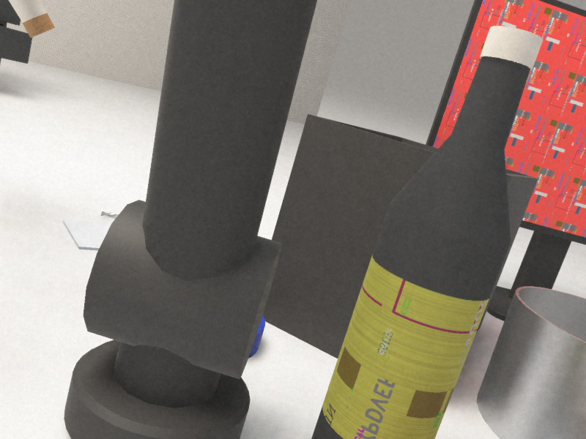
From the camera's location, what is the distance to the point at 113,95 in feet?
8.629

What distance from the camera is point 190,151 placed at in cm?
27.1

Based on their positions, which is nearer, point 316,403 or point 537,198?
point 316,403

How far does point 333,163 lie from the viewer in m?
0.530

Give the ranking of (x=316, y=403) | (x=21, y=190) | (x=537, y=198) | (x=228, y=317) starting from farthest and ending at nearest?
(x=537, y=198), (x=21, y=190), (x=316, y=403), (x=228, y=317)

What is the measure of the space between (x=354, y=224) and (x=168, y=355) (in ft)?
0.832

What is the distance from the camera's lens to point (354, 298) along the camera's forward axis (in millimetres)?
528

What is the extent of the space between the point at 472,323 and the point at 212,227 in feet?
0.532

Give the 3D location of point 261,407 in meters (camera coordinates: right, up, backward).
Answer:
(-0.024, -0.145, -0.420)

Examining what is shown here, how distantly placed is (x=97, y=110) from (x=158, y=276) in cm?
174.3

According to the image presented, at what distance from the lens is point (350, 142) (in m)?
0.521

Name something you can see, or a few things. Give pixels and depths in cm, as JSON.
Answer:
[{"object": "bottle", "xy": [433, 266], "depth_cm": 30.7}]

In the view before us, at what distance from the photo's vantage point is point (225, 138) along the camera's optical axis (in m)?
0.267

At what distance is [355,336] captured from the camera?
1.119ft

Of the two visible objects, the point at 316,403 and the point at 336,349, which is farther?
the point at 336,349

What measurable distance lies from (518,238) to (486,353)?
1219mm

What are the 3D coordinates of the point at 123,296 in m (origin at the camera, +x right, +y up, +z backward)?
(-0.095, -0.043, -0.304)

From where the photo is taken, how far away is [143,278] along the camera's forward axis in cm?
30.4
